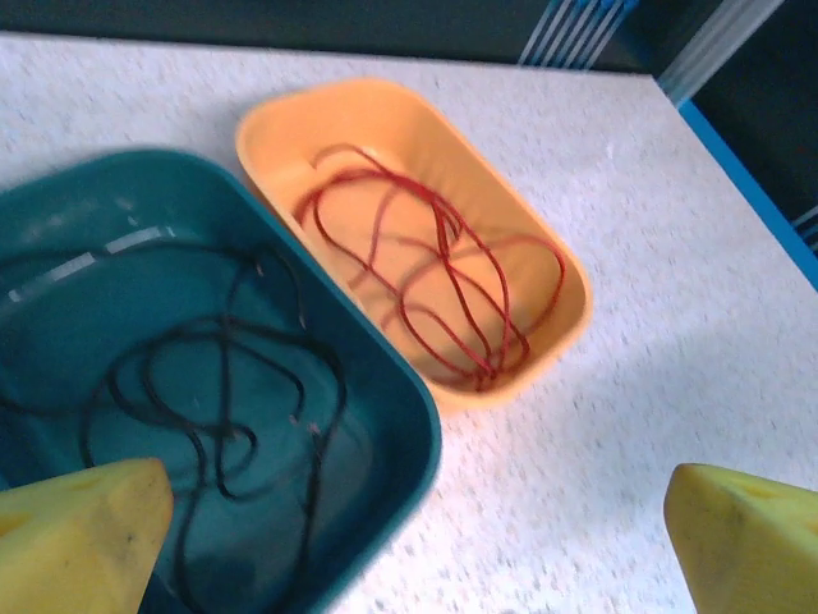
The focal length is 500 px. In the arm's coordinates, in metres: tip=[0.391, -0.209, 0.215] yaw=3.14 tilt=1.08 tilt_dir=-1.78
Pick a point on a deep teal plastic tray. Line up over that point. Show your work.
Deep teal plastic tray: at (371, 448)
Spot straight below the gripper: (280, 572)
Gap right in the image ~ 0.043 m
Gap up in the image ~ 0.067 m
Image right, in the arm's axes = (cos(yaw), sin(yaw)) = (cos(3.14), sin(3.14)) = (-1.000, 0.002)
Image up, in the arm's axes = (-sin(yaw), cos(yaw)) = (-0.002, -1.000)
Move = gap right * image right + gap up * image up = 0.043 * (-1.000, 0.002) + 0.067 * (-0.002, -1.000) = (-0.043, -0.067) m
New position = tip + move = (0.391, -0.209) + (-0.043, -0.067) = (0.348, -0.276) m
Distance to move = sqrt((-0.043)**2 + (-0.067)**2) = 0.080 m
Lined up already (within 0.02 m)? 0.080 >= 0.02, so no
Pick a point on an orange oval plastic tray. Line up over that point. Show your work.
Orange oval plastic tray: at (371, 127)
Spot straight below the gripper: (280, 572)
Gap right in the image ~ 0.021 m
Gap up in the image ~ 0.315 m
Image right, in the arm's axes = (cos(yaw), sin(yaw)) = (cos(3.14), sin(3.14)) = (-1.000, 0.002)
Image up, in the arm's axes = (-sin(yaw), cos(yaw)) = (-0.002, -1.000)
Move = gap right * image right + gap up * image up = 0.021 * (-1.000, 0.002) + 0.315 * (-0.002, -1.000) = (-0.022, -0.315) m
New position = tip + move = (0.391, -0.209) + (-0.022, -0.315) = (0.369, -0.524) m
Distance to move = sqrt((-0.022)**2 + (-0.315)**2) = 0.316 m
Lined up already (within 0.02 m)? 0.316 >= 0.02, so no
